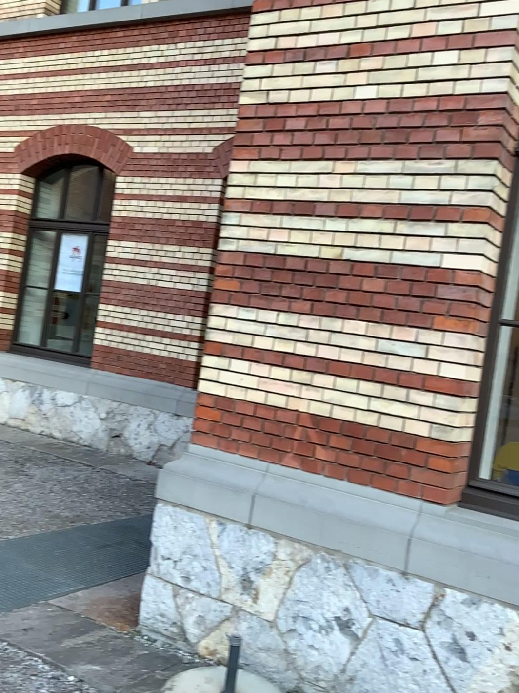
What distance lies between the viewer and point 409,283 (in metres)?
3.58

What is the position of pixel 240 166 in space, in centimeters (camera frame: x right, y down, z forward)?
(-10, -97, 418)

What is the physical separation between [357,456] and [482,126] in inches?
63.8

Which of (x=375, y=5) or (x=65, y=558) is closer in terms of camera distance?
(x=375, y=5)

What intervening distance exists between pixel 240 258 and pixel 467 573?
1929 mm

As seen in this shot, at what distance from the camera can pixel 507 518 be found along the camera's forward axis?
3.40 metres

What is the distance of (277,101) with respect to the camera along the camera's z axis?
4.06 m

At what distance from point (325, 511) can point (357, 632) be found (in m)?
0.55

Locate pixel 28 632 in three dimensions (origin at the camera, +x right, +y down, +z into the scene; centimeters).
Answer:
(-116, 143, 393)

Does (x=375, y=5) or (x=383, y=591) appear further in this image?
(x=375, y=5)

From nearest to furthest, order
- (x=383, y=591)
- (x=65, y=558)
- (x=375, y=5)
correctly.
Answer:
(x=383, y=591) → (x=375, y=5) → (x=65, y=558)

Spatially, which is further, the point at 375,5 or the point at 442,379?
the point at 375,5

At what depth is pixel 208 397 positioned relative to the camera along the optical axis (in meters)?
4.15

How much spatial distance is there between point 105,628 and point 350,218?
2.44 metres

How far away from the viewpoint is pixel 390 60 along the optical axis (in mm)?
3713

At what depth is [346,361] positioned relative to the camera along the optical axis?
3725 millimetres

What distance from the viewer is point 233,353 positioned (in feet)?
13.4

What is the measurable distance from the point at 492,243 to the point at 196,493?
6.27 ft

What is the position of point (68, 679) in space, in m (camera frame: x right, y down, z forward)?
(-0.85, 1.49, 3.50)

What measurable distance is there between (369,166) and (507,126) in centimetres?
66

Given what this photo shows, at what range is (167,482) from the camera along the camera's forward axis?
13.6 feet

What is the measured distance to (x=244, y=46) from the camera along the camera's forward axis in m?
4.22

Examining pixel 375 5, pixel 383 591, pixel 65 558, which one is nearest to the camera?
pixel 383 591
